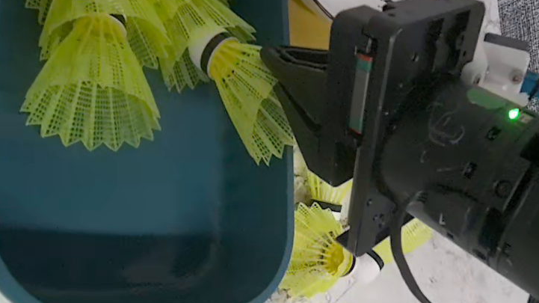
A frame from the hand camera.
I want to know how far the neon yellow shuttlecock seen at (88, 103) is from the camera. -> 0.250 m
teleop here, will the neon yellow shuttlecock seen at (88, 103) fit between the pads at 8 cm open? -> Yes
